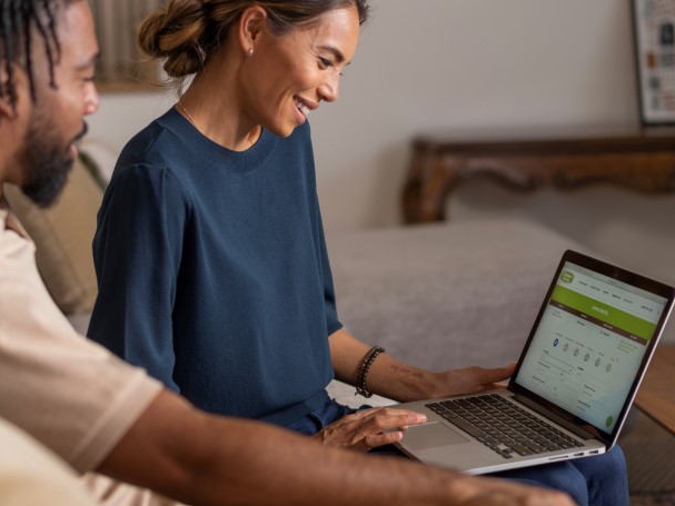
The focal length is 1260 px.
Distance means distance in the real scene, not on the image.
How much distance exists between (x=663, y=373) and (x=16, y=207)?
4.98 ft

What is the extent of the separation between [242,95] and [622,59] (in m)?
3.11

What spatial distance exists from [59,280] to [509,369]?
4.32 feet

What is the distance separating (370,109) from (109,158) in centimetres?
133

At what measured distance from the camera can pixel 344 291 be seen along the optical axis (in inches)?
125

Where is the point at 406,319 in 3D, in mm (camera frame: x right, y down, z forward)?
(170, 165, 3143)

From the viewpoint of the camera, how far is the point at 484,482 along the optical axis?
1239 mm

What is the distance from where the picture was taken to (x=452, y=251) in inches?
138

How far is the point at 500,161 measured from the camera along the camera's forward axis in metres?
4.20

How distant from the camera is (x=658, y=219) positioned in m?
4.75

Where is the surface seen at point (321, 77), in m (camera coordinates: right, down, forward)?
(-0.02, -0.25, 1.81)

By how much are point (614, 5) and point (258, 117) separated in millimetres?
3094

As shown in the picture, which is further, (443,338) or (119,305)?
(443,338)

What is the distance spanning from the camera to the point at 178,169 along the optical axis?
1654mm

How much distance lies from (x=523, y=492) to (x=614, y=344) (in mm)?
556

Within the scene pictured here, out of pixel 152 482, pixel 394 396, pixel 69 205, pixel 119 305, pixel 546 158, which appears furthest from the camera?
pixel 546 158

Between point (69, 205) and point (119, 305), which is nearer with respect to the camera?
point (119, 305)

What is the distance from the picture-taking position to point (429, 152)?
425 centimetres

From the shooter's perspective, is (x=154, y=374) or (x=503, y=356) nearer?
(x=154, y=374)

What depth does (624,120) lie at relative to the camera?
468 centimetres

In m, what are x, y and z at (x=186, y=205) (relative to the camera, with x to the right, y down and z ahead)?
(-0.20, -0.06, 1.63)

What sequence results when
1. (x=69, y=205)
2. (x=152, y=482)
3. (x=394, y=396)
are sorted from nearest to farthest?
(x=152, y=482), (x=394, y=396), (x=69, y=205)

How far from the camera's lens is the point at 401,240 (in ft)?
12.1
